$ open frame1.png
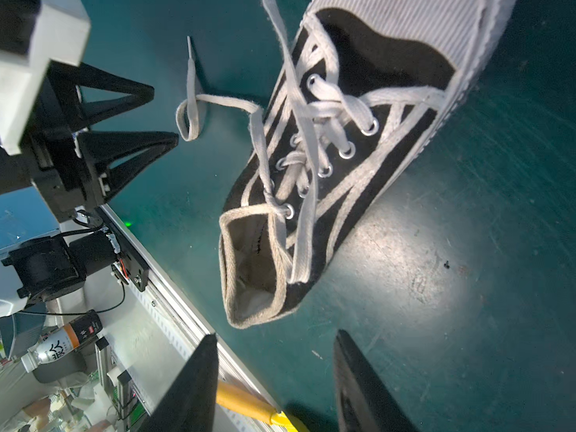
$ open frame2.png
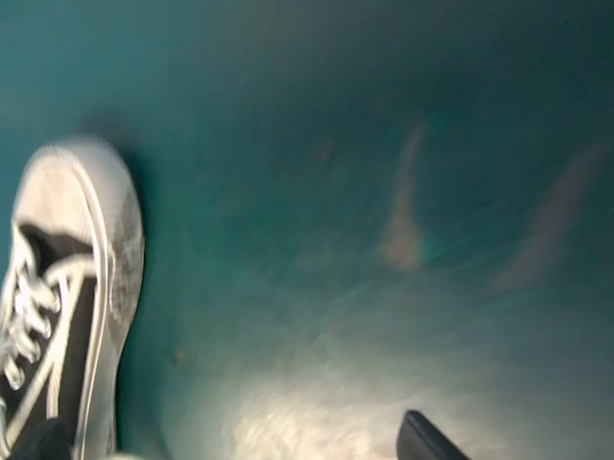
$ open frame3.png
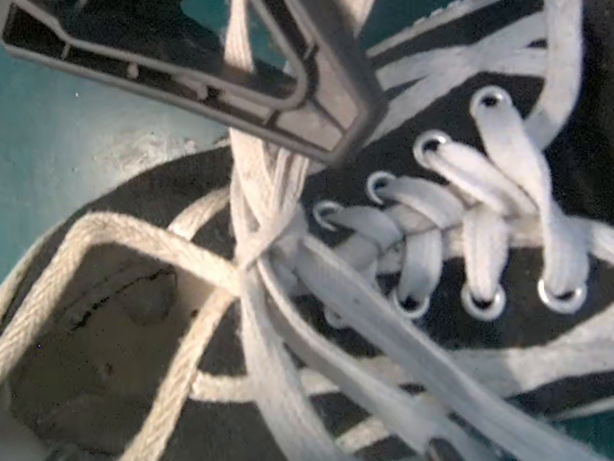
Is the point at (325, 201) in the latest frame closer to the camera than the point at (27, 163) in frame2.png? yes
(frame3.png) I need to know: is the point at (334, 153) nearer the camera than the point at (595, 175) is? yes
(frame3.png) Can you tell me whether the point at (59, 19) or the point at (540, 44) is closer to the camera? the point at (59, 19)
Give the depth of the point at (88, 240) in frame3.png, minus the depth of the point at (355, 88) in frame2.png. -3.3 centimeters
